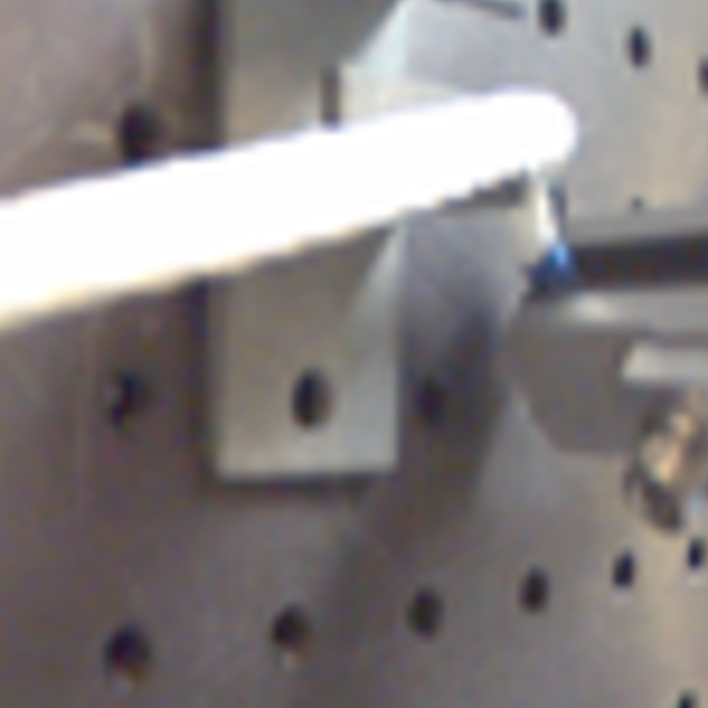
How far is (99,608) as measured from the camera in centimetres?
11.5

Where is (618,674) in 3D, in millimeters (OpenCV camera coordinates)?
(48, 44, 174)

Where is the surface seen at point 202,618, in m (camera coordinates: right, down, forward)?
(-0.019, 0.025, 0.123)

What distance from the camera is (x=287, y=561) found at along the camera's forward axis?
5.16 inches

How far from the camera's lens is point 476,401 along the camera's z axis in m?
0.151

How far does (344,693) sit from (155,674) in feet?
0.098

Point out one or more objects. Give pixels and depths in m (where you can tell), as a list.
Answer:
- grey clip [325, 391]: 0.132 m
- cable [155, 240]

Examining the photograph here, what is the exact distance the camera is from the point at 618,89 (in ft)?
0.556

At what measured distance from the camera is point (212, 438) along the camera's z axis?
121mm

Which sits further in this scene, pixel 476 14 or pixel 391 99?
pixel 476 14

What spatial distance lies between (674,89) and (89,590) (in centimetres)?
12.8

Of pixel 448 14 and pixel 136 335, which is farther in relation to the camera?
pixel 448 14

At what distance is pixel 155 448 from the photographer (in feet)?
0.391

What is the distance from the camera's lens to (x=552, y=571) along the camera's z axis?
16.2 cm

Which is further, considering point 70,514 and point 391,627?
point 391,627

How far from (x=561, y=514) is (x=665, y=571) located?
3.3cm

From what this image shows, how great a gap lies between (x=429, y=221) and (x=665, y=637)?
0.084 m

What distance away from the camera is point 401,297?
0.141 meters
